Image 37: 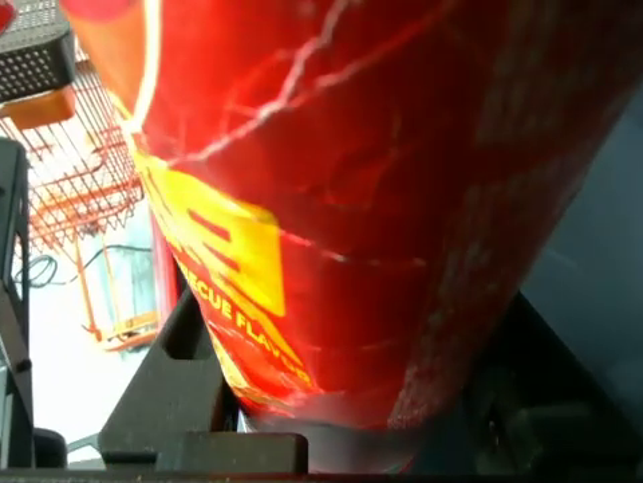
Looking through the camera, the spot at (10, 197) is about 16.9 inches away.
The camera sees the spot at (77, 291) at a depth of 51.1 inches.
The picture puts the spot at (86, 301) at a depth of 49.0 inches.
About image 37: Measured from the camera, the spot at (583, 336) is 8.0 inches away.
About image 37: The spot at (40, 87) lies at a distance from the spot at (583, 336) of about 27.6 inches.
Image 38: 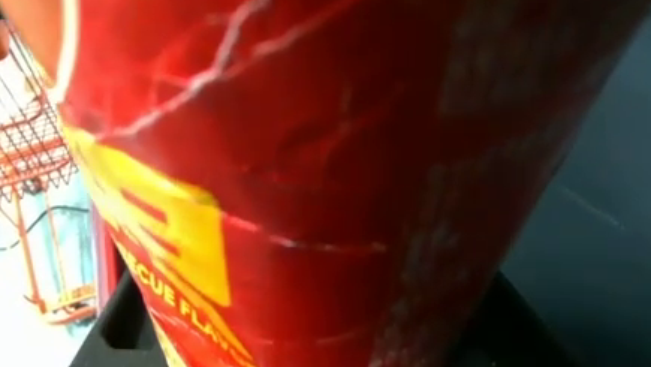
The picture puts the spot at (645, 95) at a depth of 9.9 inches.
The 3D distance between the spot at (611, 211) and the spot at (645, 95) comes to 2.9 inches.
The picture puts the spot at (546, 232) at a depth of 8.2 inches.
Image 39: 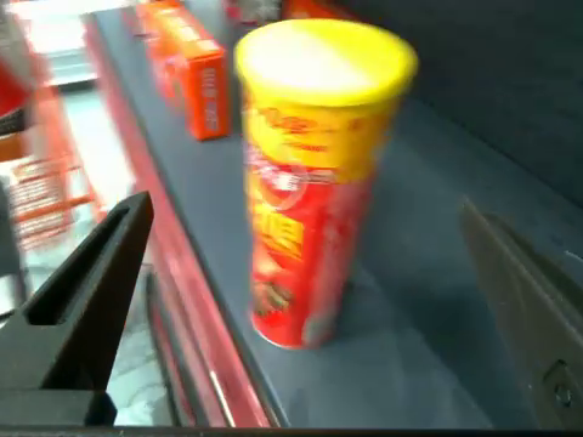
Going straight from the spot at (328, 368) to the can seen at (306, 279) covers 3.7 inches.
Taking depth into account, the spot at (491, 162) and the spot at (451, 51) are 5.1 inches apart.
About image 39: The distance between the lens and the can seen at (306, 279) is 9.3 inches.
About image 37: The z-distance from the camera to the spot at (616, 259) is 8.8 inches.
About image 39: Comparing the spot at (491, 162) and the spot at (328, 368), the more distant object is the spot at (491, 162).
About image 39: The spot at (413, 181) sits 17.3 inches from the camera.
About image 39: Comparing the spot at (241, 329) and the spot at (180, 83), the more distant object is the spot at (180, 83).
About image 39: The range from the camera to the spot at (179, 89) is 17.6 inches.
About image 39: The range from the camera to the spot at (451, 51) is 17.4 inches.
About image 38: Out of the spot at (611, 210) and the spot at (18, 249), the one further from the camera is the spot at (18, 249).
